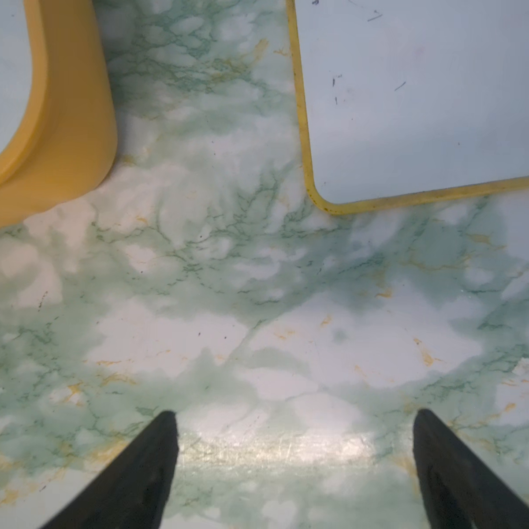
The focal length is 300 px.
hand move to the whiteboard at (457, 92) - right: 4.0 inches, then up: 3.6 inches, then forward: 5.5 inches
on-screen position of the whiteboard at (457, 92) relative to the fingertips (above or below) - above
